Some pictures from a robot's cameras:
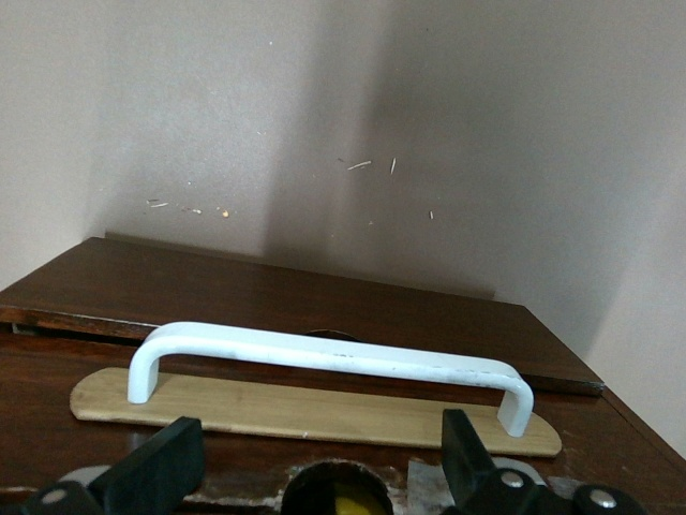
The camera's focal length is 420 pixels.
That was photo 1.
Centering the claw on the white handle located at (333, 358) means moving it 0.006m to the right and 0.025m up.
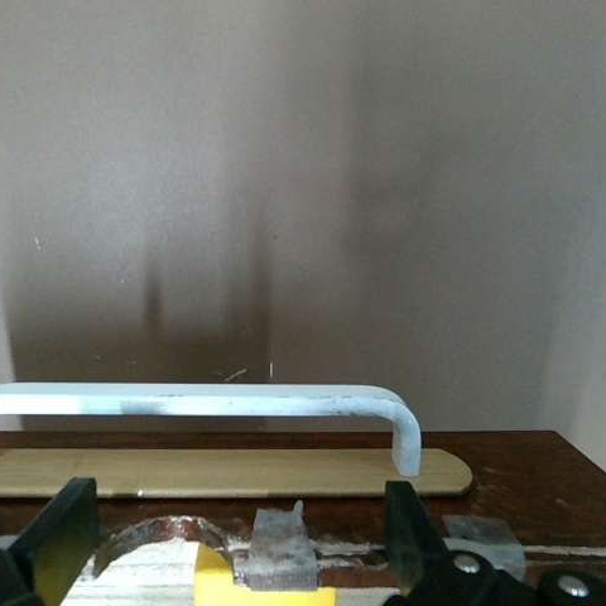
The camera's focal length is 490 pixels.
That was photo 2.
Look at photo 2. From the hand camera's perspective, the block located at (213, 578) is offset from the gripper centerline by 0.024m down.
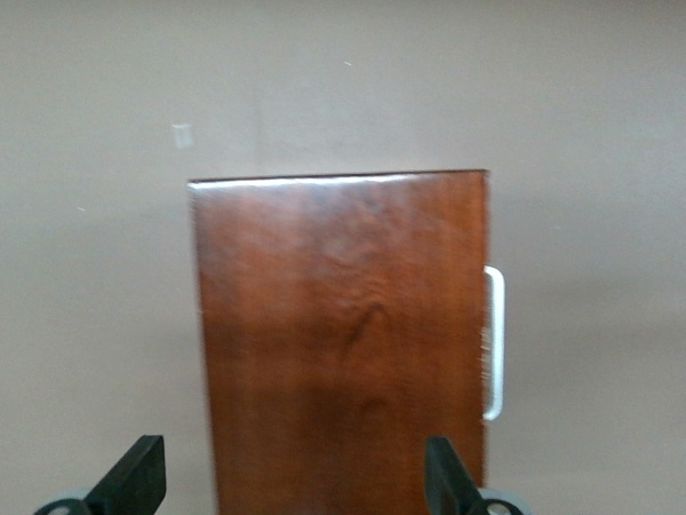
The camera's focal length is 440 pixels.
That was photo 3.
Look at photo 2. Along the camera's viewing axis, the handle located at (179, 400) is 0.190m out.
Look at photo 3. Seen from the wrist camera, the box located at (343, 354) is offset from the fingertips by 0.028m to the right.
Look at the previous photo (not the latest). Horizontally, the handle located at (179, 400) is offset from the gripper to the left.
